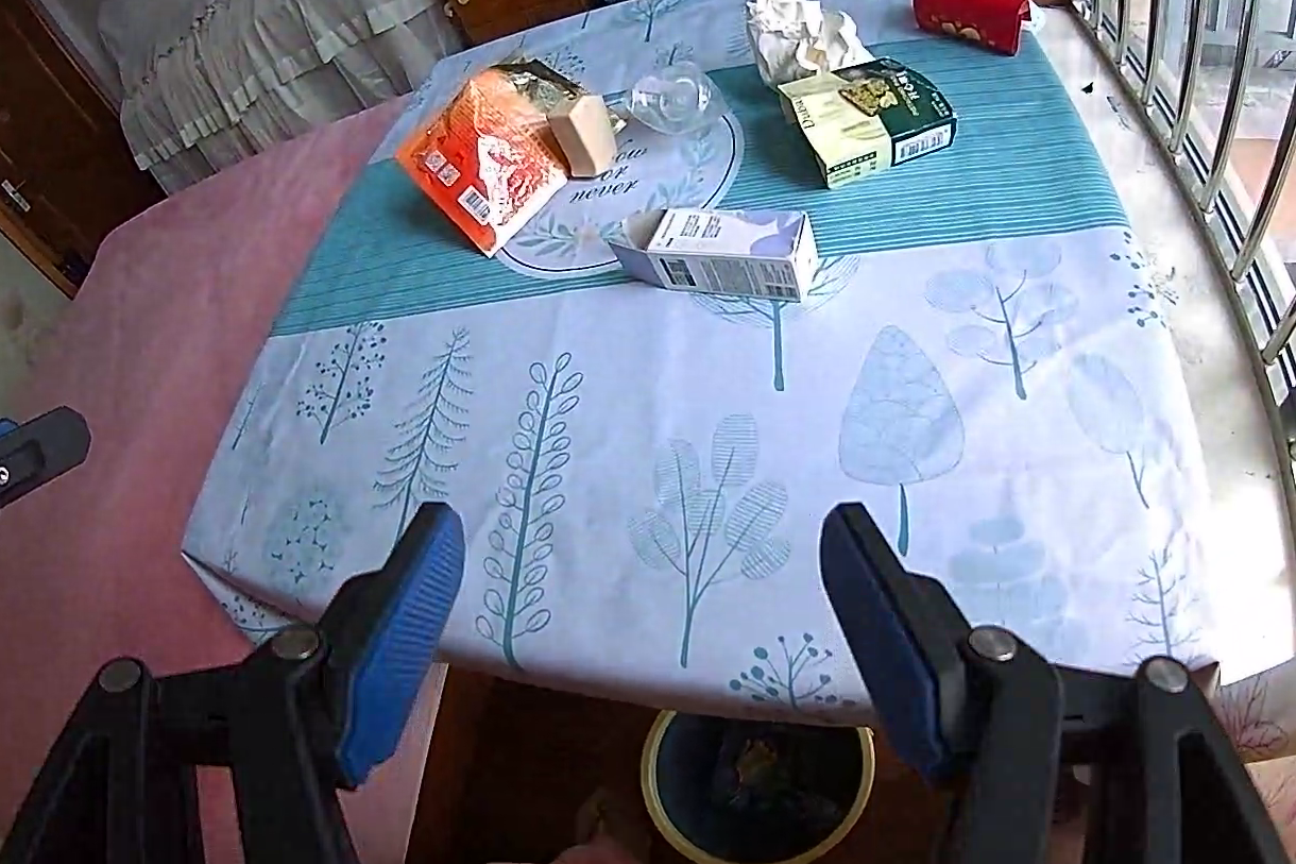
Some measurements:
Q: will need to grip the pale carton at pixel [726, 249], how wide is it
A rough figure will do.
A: Around 5 cm across.
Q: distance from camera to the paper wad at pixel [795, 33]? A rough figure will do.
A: I'd estimate 40 cm.
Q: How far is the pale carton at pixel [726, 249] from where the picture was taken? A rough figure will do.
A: Somewhere near 33 cm.
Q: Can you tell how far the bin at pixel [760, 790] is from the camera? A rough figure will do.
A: The bin at pixel [760, 790] sits about 66 cm away.
